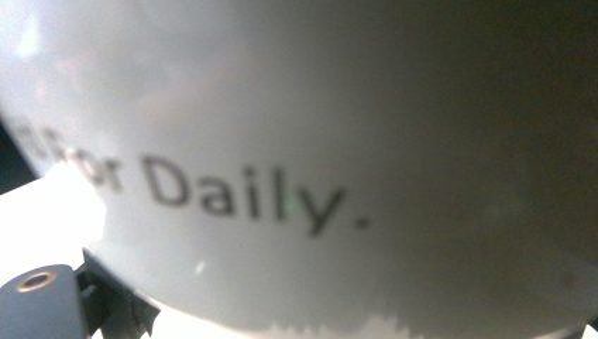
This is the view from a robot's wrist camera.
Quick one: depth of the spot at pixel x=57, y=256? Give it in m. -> 0.349 m.
